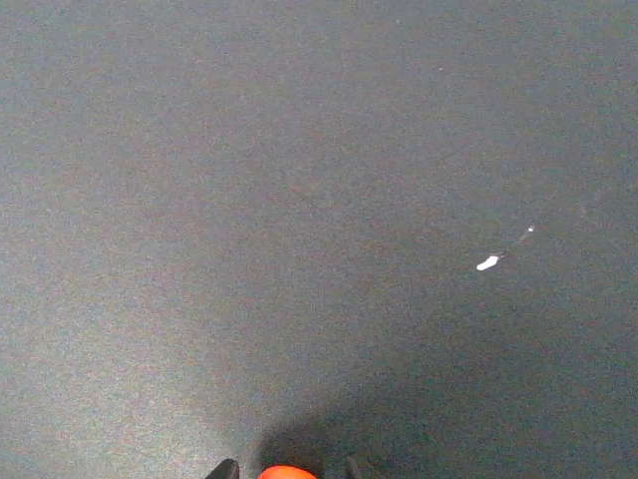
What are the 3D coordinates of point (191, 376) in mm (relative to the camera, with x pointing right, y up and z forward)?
(-36, -39, 121)

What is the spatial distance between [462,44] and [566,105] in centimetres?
3.4

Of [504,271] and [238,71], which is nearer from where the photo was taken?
[504,271]

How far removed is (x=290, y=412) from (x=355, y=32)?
115mm

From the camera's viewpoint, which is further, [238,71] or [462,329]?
[238,71]

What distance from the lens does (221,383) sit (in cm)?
11.9

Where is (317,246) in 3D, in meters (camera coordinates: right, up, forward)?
(-0.001, -0.002, 0.124)

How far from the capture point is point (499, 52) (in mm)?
129

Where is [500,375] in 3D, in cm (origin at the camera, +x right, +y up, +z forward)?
(4.5, -3.4, 11.2)

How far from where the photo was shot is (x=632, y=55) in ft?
0.407

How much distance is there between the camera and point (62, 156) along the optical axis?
0.142 m

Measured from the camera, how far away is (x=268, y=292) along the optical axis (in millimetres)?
123

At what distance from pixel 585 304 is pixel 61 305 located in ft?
0.490

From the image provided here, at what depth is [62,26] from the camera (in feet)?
0.505

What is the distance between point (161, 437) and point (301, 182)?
0.084 meters

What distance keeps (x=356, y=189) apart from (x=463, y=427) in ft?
0.223

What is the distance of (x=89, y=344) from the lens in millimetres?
127

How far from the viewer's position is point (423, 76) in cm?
13.0

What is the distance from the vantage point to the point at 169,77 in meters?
0.142

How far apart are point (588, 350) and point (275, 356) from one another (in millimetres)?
78
